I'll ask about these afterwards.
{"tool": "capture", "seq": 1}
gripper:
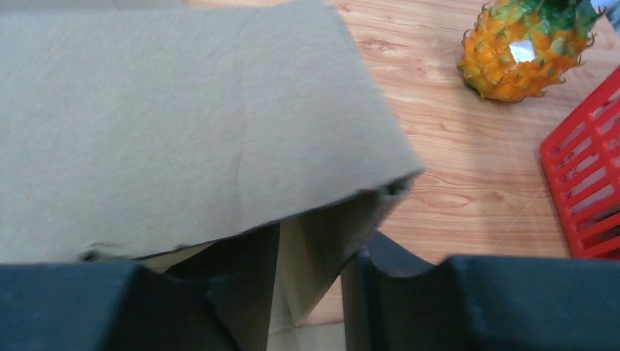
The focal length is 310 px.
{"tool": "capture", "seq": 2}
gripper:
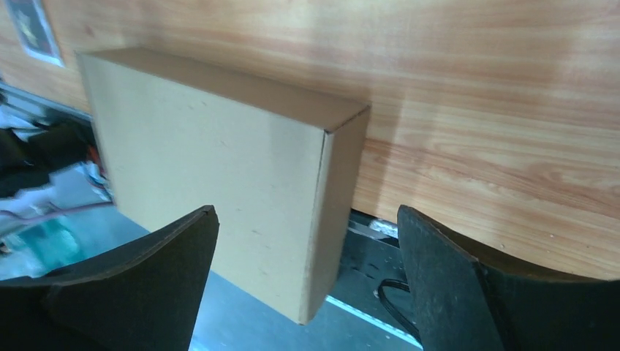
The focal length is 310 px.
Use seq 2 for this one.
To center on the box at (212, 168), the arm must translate left.
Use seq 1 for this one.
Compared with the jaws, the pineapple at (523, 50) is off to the right.
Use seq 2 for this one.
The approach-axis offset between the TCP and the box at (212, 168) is 0.076 meters.
